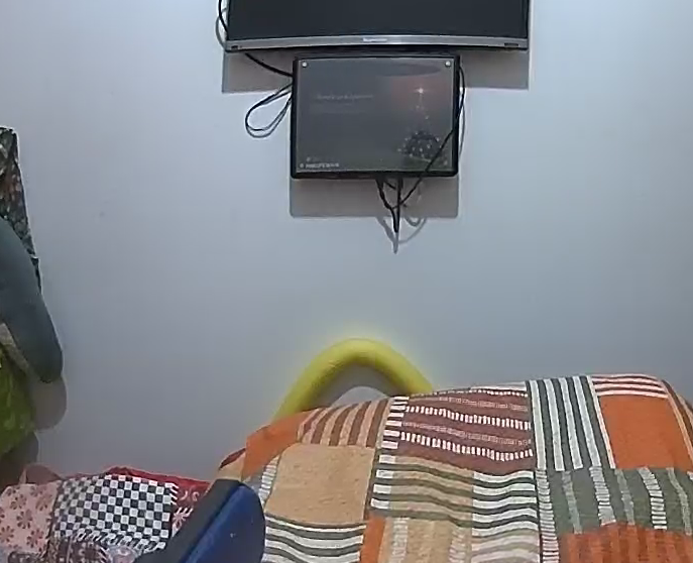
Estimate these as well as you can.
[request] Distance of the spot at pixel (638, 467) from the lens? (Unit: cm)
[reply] roughly 69.8 cm
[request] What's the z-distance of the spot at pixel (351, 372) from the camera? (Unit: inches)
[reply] roughly 61.7 in
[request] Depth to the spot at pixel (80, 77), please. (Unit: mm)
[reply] roughly 1522 mm
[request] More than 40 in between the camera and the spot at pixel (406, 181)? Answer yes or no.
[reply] yes
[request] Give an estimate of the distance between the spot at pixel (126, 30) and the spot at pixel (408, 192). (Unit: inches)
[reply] roughly 34.7 in
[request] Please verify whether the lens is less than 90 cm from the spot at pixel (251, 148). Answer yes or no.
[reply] no
